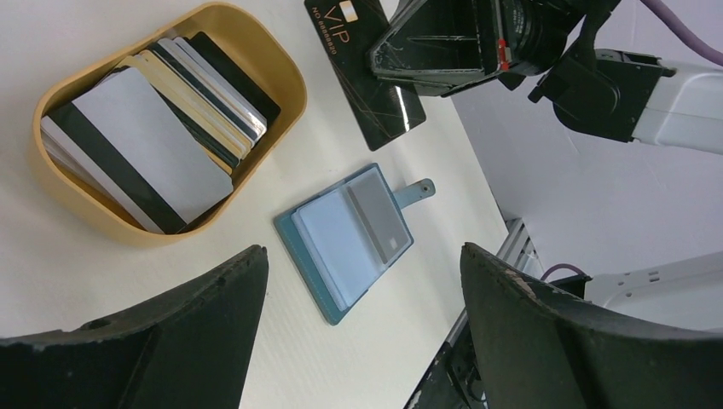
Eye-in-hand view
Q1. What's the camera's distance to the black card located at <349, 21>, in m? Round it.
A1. It's 0.20 m away.

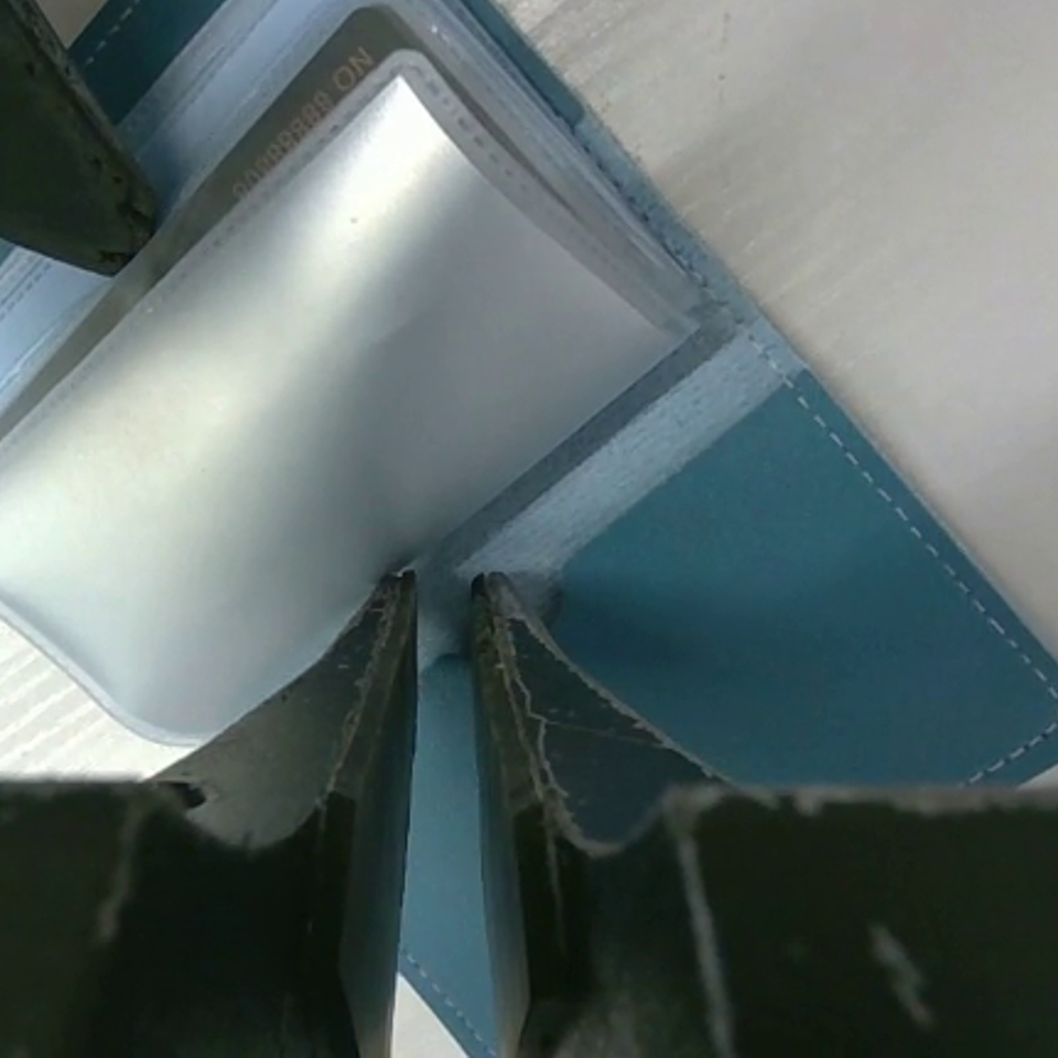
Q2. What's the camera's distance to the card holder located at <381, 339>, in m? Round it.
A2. It's 0.12 m away.

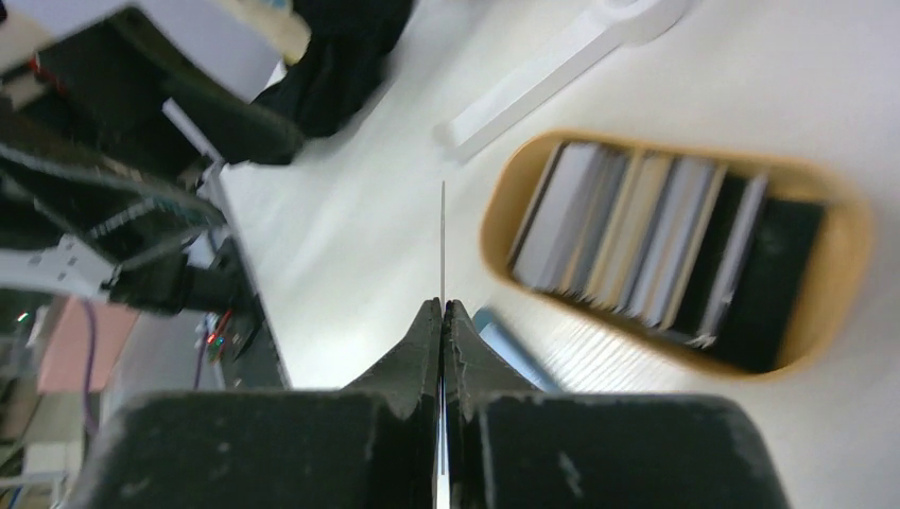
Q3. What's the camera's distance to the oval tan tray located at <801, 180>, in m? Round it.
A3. It's 0.21 m away.

